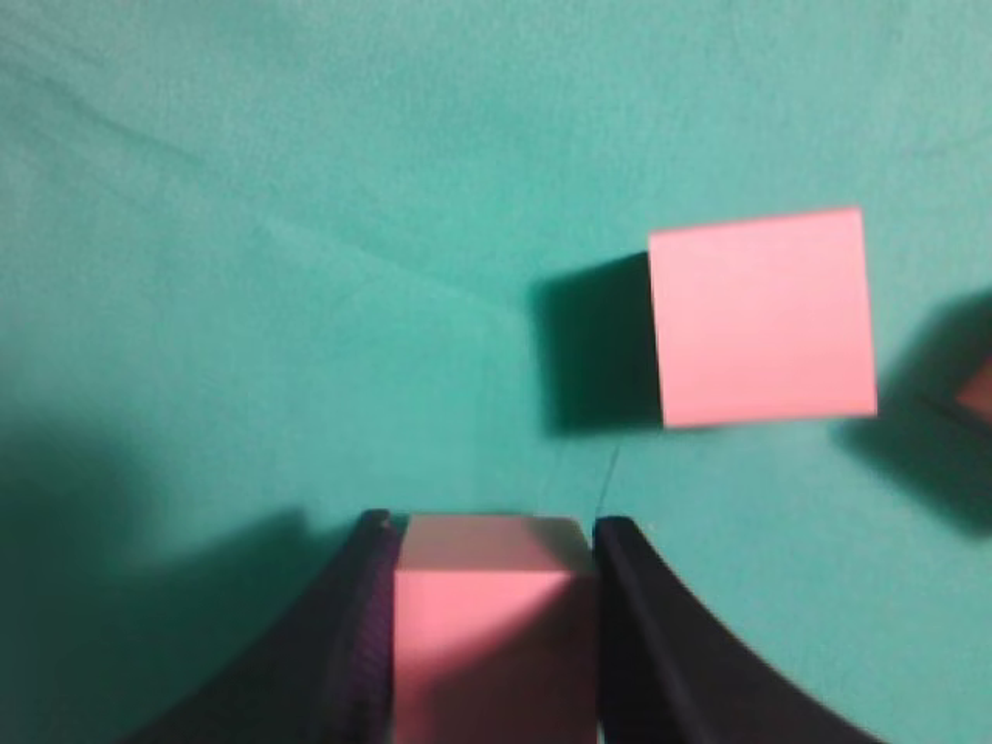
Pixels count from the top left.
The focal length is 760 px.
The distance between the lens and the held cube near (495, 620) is 0.108 meters.
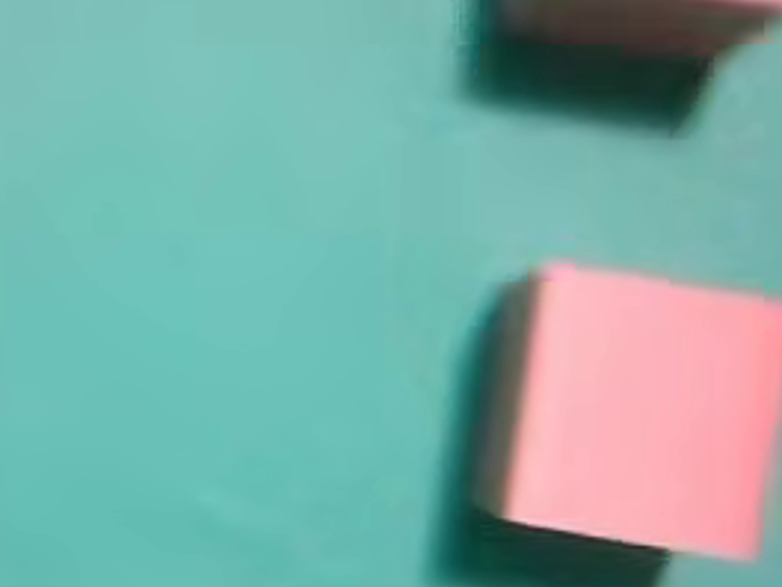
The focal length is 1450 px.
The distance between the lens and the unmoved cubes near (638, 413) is 0.173 meters.
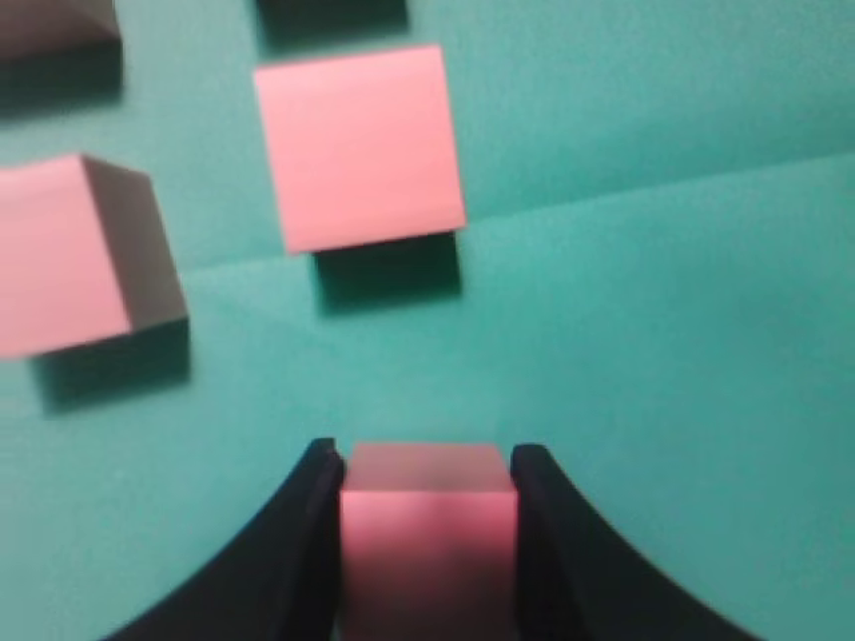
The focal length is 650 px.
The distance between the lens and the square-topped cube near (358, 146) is 0.105 meters.
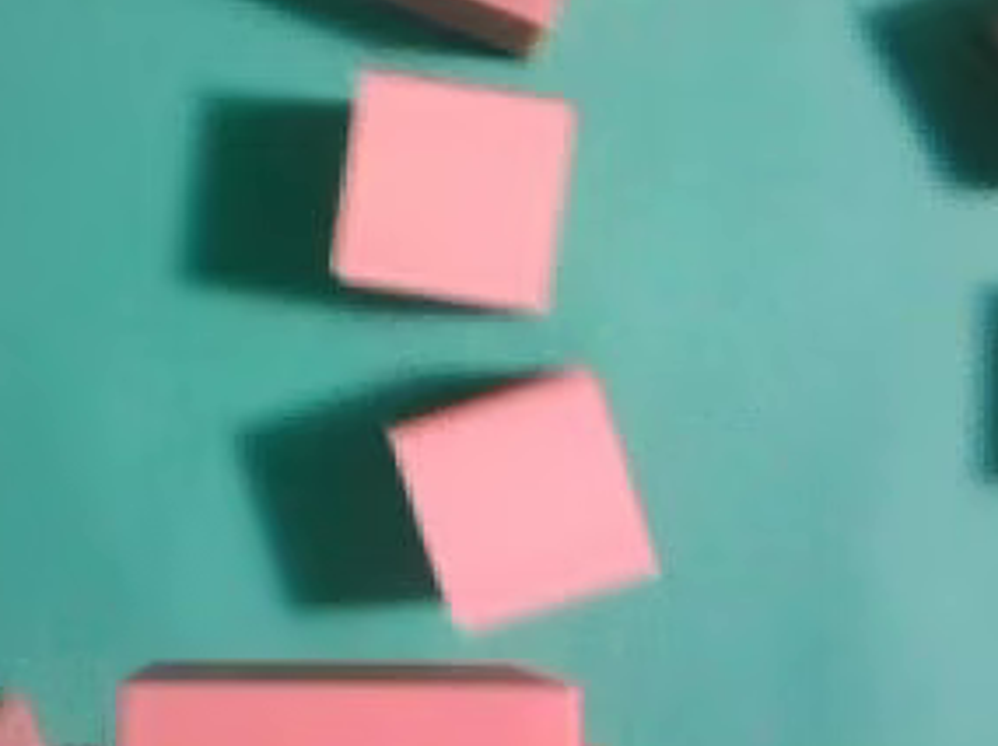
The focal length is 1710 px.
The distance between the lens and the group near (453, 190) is 0.245 meters.
